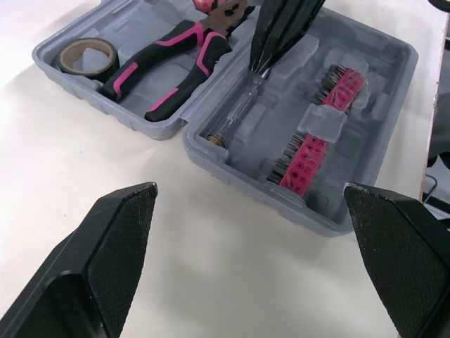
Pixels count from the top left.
(1) teleop here, will the tape roll at (74, 51) fit between the pads at 100 mm open?
Solution: Yes.
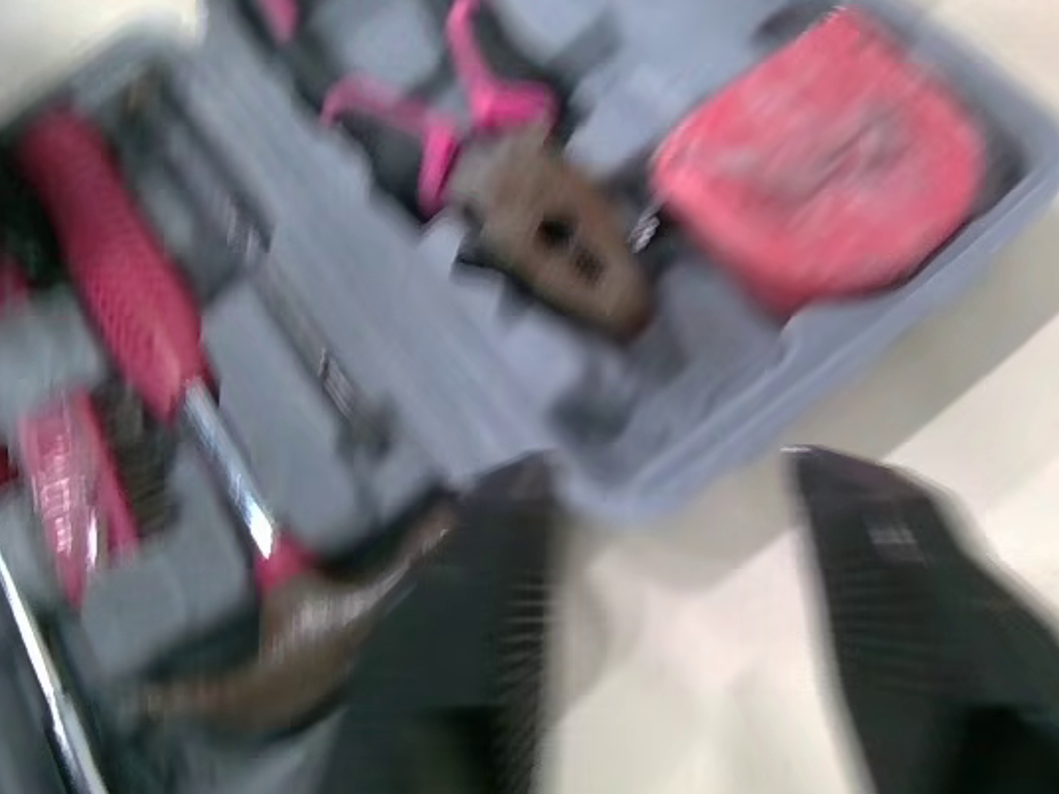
(2) teleop here, will the pink grip at (135, 293) fit between the pads at 49 mm open?
Solution: Yes.
